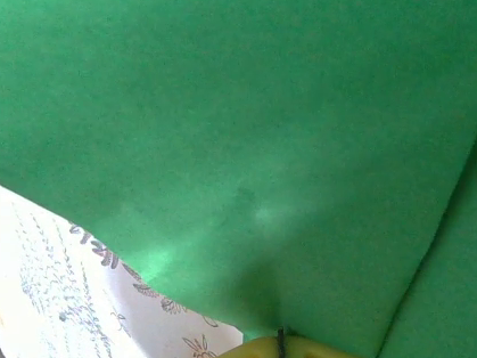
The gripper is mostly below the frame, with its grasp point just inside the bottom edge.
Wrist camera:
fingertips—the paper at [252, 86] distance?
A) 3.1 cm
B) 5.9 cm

B

